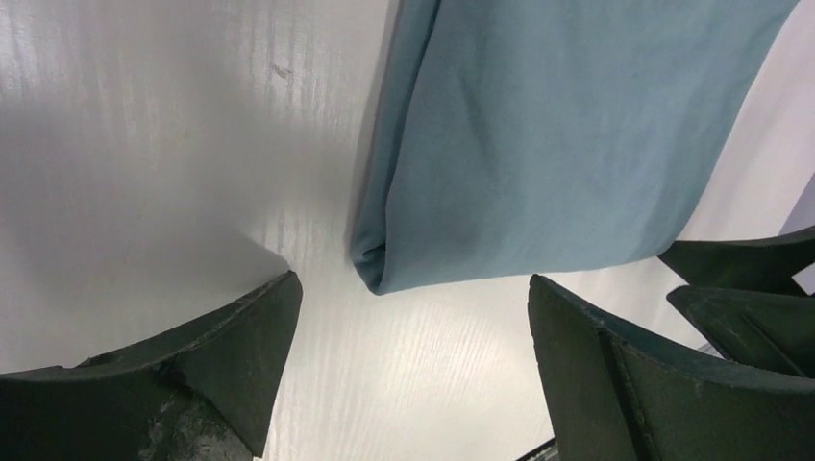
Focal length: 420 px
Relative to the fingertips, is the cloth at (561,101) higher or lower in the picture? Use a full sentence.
In the picture, the cloth at (561,101) appears higher than the fingertips.
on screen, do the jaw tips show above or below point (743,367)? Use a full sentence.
In the 2D image, the jaw tips are above point (743,367).
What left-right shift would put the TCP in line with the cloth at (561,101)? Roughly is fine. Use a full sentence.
Laterally, the cloth at (561,101) lies away from the gripper tips by 0.07 metres to the right.
